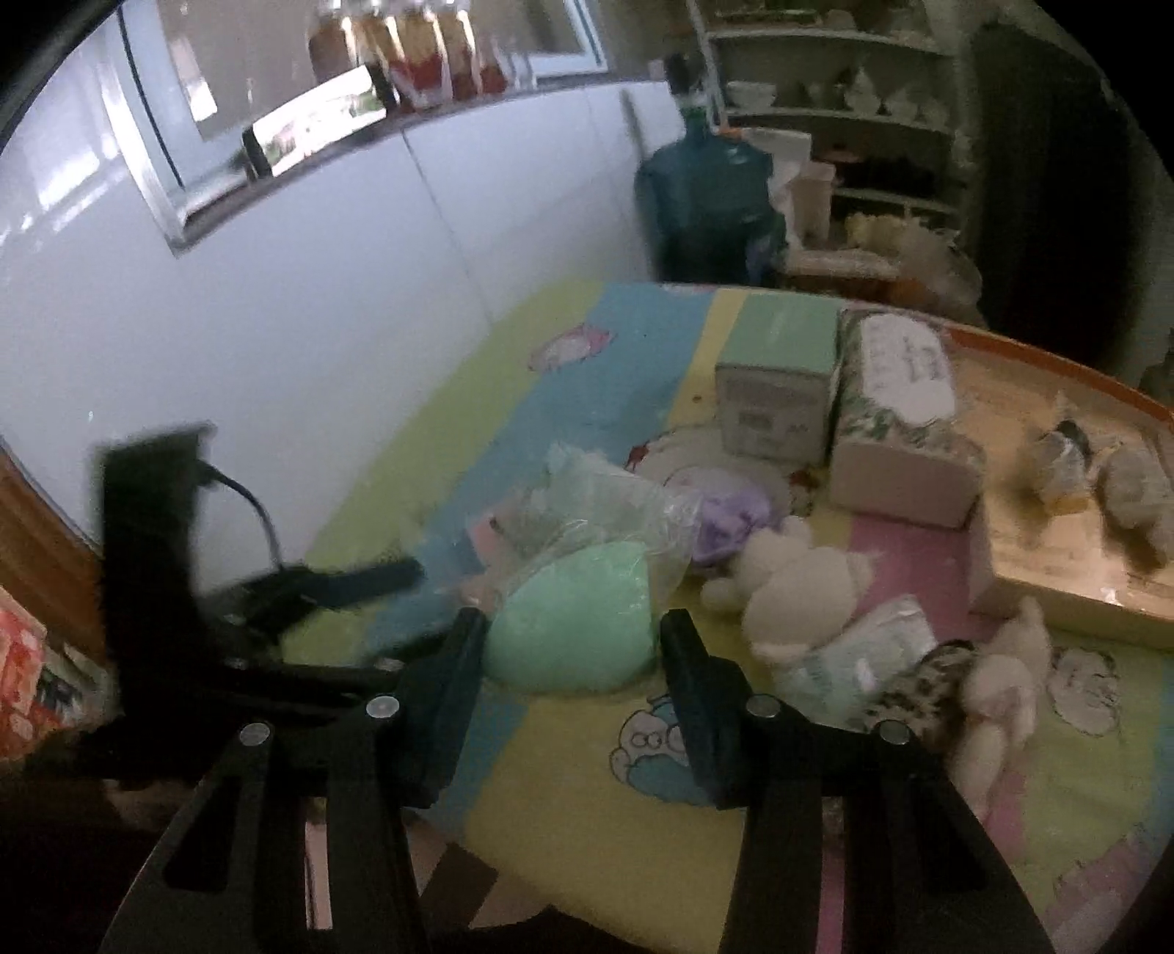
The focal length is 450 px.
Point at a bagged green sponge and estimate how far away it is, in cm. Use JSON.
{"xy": [577, 627], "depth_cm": 10.2}
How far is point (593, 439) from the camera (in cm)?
31.3
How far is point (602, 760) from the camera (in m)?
0.178
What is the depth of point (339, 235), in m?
0.306
